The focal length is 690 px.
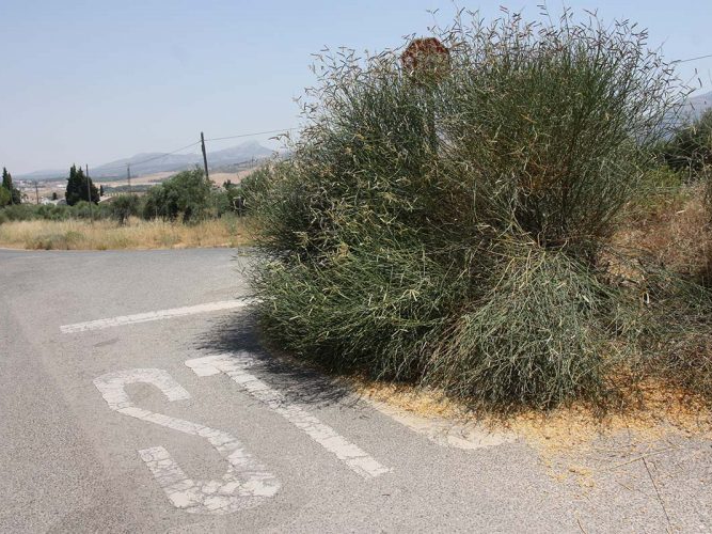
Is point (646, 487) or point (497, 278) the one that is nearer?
point (646, 487)

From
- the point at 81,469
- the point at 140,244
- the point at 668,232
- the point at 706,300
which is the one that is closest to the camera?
the point at 81,469

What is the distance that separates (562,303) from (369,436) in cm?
160

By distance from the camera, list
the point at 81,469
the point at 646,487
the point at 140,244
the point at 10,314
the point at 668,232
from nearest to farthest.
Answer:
the point at 646,487, the point at 81,469, the point at 668,232, the point at 10,314, the point at 140,244

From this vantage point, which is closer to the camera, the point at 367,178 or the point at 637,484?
the point at 637,484

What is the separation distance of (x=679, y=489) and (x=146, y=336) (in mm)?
6257

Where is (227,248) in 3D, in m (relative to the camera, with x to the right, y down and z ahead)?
(-3.56, -0.52, 19.24)

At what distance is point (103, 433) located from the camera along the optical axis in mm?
5147

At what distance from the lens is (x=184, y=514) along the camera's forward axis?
3.80 m

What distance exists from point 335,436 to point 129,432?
5.18 feet

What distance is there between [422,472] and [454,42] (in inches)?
148

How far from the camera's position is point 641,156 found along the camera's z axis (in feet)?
18.9

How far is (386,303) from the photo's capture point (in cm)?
519

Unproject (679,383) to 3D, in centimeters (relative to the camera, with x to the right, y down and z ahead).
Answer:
(226, 82, 487)

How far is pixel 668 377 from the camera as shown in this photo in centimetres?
496

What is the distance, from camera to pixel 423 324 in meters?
5.25

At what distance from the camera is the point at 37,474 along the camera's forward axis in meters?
4.41

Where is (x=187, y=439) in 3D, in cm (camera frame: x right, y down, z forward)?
(-121, 123, 495)

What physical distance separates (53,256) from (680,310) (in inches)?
629

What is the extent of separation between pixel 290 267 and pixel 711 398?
12.6 ft

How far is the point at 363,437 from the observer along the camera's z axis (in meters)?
4.77

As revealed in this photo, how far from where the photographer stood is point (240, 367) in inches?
267

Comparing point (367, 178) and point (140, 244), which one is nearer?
point (367, 178)
